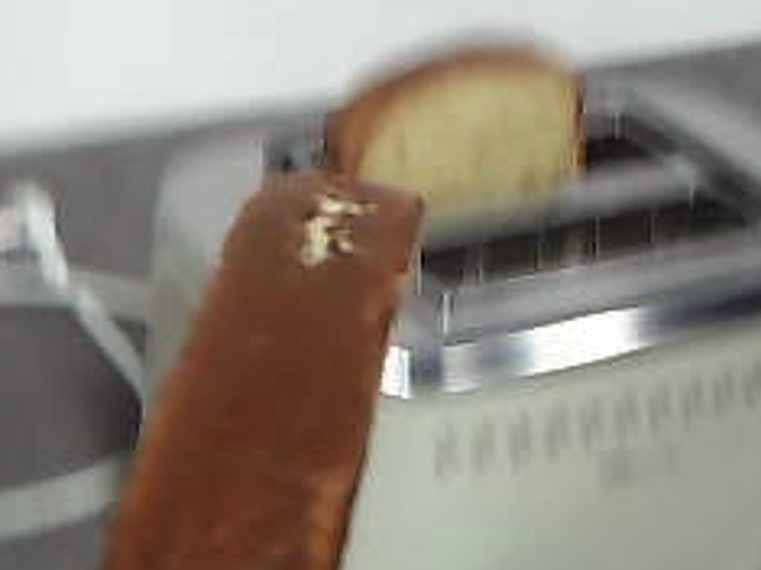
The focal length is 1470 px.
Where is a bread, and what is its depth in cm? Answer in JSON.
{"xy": [477, 131], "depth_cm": 50.8}
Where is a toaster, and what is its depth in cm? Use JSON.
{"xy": [629, 351], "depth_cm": 44.5}
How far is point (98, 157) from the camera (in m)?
0.894
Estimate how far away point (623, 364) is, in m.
0.447
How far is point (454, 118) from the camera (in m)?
0.502
